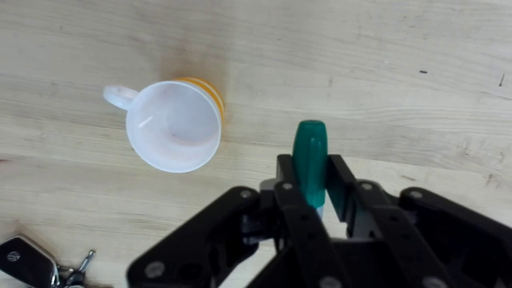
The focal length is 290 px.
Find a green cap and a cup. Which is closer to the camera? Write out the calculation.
Green cap: pixel (310, 144), depth ≈ 16.6 cm
Cup: pixel (175, 115), depth ≈ 30.3 cm
Compare the depths: 16.6 < 30.3
Closer: green cap
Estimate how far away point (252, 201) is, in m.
0.116
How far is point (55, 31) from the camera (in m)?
0.281
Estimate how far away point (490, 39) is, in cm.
29.7
